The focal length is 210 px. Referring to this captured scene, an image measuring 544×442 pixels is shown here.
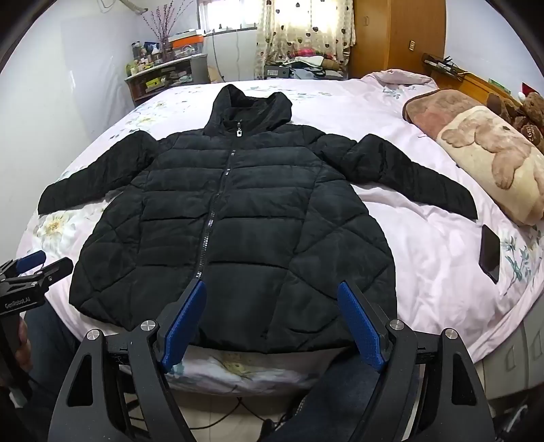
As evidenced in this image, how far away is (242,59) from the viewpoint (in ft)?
5.191

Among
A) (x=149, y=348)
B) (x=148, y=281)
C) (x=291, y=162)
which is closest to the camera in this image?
(x=149, y=348)

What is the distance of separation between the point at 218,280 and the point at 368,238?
0.664 ft

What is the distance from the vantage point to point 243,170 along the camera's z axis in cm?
39.2

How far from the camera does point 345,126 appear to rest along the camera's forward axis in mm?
575

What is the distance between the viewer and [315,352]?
0.213 meters

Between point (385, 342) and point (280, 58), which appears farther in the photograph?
point (280, 58)

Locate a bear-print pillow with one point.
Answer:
(493, 160)

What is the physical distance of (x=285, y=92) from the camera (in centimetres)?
85.2

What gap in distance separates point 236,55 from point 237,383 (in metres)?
2.370

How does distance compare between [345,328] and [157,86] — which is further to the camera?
[157,86]

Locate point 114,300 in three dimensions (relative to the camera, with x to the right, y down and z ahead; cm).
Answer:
(-22.3, 10.4, 21.8)

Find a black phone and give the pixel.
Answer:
(490, 253)

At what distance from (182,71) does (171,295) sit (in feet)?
6.638

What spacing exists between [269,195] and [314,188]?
0.264 ft

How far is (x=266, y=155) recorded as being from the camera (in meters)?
0.429

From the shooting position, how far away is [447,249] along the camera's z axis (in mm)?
278

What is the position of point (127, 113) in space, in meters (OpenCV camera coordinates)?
(-1.345, -1.056, 1.374)

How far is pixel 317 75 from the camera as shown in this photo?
1.407 metres
